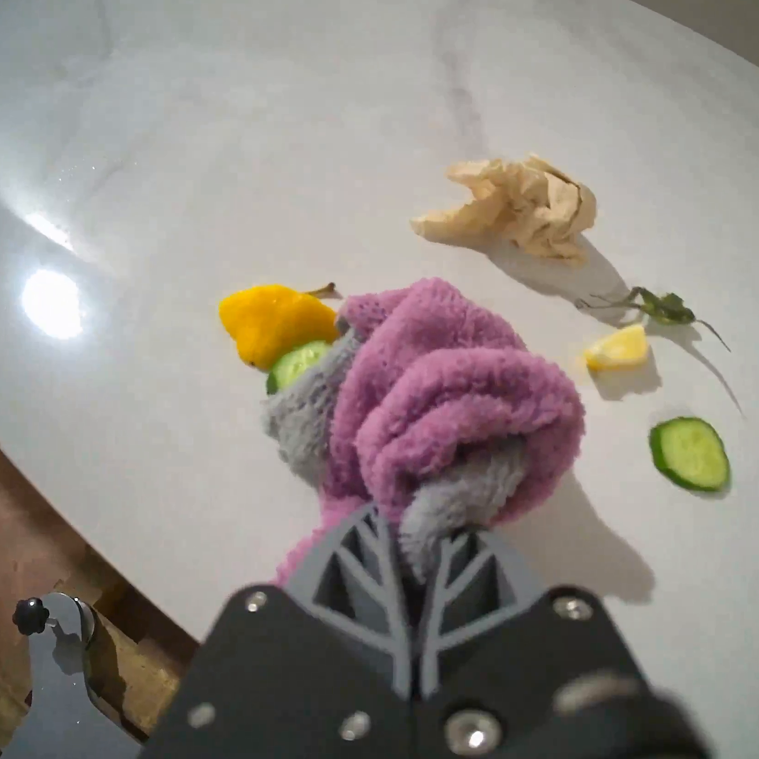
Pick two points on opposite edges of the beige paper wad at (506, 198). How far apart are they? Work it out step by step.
Real size ≈ 3.1 cm
Opposite edges: (500, 240), (512, 160)
Size in pixels = √((512 − 500)² + (240 − 160)²) = 81 px
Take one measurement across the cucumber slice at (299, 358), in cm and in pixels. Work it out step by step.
Real size ≈ 2.1 cm
Opposite edges: (266, 389), (320, 340)
Size in pixels = √((320 − 266)² + (389 − 340)²) = 73 px
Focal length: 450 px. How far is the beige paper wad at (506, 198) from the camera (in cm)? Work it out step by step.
Depth = focal length × real size / size in pixels = 450 × 3.1 / 81 = 17.2 cm
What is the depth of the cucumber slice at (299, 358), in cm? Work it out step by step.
Depth = focal length × real size / size in pixels = 450 × 2.1 / 73 = 12.9 cm
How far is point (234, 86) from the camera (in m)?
0.22
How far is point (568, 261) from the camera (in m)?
0.19
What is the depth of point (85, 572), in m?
0.76
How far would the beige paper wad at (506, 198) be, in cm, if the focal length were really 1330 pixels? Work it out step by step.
Depth = focal length × real size / size in pixels = 1330 × 3.1 / 81 = 50.9 cm
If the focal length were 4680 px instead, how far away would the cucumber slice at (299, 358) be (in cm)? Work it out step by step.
Depth = focal length × real size / size in pixels = 4680 × 2.1 / 73 = 134.6 cm
